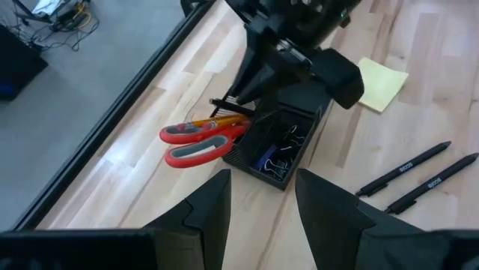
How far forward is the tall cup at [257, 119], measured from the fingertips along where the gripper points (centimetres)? 21.0
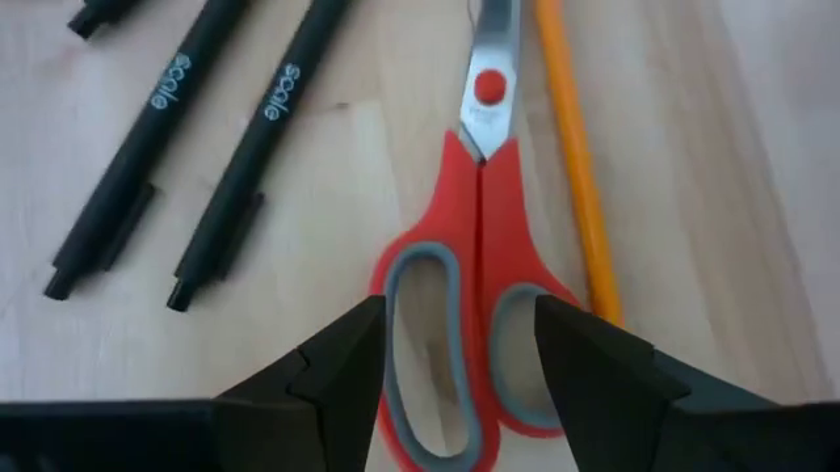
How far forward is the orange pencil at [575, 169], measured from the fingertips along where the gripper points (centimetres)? 4.0
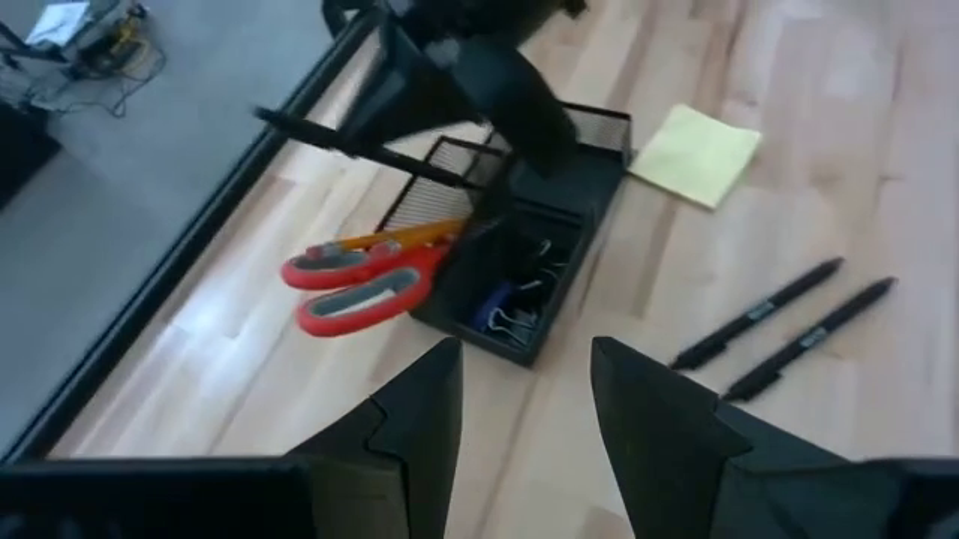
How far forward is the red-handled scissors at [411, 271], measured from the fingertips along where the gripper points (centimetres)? 15.6
